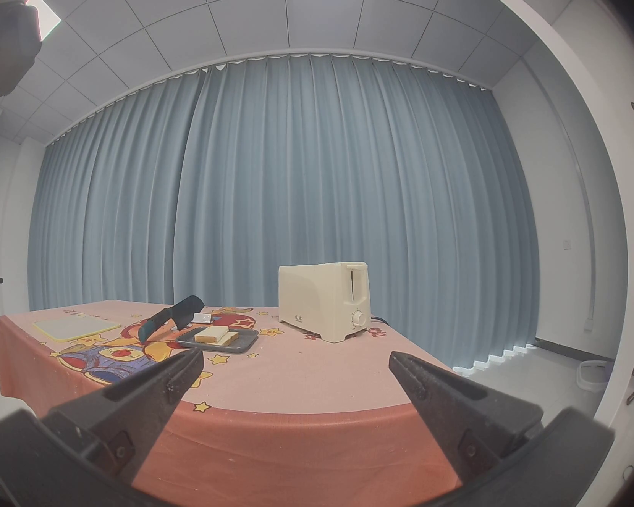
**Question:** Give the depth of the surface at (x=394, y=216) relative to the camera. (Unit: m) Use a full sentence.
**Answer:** The distance between the lens and the surface at (x=394, y=216) is 1.32m.

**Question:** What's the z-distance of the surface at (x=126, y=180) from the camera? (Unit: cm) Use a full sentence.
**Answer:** The estimated depth of the surface at (x=126, y=180) from the camera is 120cm.

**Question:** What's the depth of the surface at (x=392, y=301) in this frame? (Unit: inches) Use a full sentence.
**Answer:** The camera sees the surface at (x=392, y=301) at a depth of 50in.

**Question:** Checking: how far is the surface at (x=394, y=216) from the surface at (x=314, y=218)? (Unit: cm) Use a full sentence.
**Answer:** The surface at (x=394, y=216) and the surface at (x=314, y=218) sit about 55cm from each other.

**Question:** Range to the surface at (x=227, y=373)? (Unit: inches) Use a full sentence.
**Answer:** Measured from the camera, the surface at (x=227, y=373) is 10in away.

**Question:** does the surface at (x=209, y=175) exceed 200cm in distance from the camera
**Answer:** No

